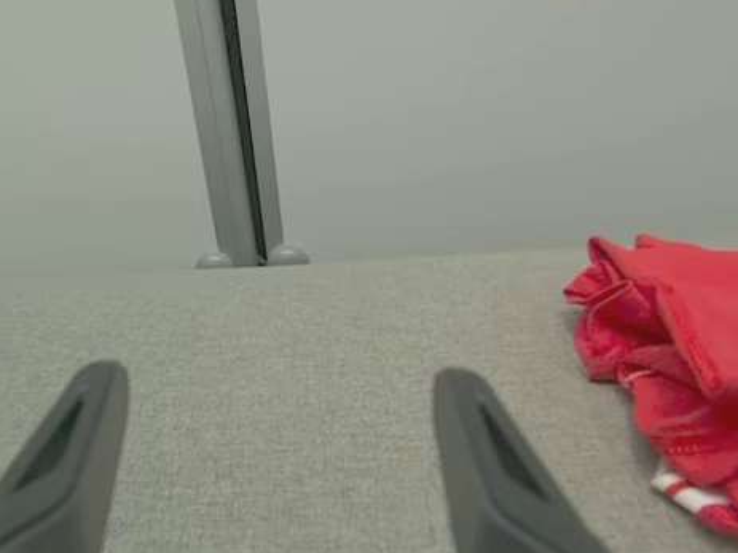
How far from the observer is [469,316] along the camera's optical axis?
364 millimetres

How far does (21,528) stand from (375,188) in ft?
2.131

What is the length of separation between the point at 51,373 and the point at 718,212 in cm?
59.2

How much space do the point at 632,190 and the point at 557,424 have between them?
0.466m

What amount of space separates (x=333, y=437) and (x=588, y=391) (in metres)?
0.100

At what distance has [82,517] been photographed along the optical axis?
0.078 meters

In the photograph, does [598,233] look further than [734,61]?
Yes

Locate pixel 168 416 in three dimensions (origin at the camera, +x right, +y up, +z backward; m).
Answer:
(-0.079, -0.055, -0.297)

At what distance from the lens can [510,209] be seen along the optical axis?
0.718 metres

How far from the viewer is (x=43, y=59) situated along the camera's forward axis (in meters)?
0.659

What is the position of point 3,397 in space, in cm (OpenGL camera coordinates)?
(-15.6, -5.1, -31.6)

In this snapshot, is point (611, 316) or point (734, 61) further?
point (734, 61)

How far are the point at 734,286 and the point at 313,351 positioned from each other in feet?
0.567

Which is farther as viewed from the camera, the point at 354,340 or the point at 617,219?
the point at 617,219

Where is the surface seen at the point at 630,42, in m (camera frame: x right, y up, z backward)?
(0.203, 0.183, -0.653)

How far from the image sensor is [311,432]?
11.22 inches

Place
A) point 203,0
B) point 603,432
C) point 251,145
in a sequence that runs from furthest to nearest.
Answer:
point 251,145, point 203,0, point 603,432

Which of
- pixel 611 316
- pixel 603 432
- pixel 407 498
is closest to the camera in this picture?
pixel 407 498

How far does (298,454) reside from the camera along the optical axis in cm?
27.5

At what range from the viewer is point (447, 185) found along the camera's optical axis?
0.709 metres

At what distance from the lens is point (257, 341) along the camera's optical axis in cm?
35.1

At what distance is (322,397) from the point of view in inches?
12.05
